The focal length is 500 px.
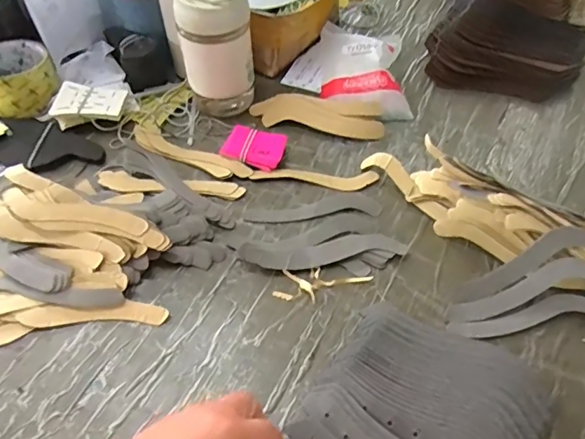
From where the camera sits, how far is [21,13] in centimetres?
63.6

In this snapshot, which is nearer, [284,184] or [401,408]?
[401,408]

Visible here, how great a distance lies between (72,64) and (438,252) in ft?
1.80

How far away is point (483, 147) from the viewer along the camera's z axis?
61.0 cm

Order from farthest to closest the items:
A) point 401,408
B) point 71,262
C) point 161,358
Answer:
point 71,262 > point 161,358 > point 401,408

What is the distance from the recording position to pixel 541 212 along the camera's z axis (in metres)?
0.48

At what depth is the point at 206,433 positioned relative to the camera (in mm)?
323

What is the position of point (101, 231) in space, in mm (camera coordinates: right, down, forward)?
(-184, 11, 492)

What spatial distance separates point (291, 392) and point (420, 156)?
1.050ft

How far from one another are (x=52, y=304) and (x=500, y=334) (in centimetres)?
41.3

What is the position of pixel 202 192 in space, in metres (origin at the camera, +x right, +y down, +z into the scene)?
(-0.100, -0.030, 0.560)

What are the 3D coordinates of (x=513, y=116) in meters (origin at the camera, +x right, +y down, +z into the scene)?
(0.289, -0.134, 0.641)

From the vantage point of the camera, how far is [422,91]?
0.68m

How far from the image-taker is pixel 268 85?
68.2cm

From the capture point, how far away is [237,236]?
0.53 meters

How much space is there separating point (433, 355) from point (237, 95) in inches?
15.26

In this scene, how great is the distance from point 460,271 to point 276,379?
0.693 ft

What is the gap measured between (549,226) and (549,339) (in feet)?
0.35

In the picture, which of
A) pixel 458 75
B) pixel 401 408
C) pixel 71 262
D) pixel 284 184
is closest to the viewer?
pixel 401 408

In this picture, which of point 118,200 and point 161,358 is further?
point 118,200

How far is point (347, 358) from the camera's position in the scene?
1.384 feet

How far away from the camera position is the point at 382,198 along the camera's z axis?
1.829 ft
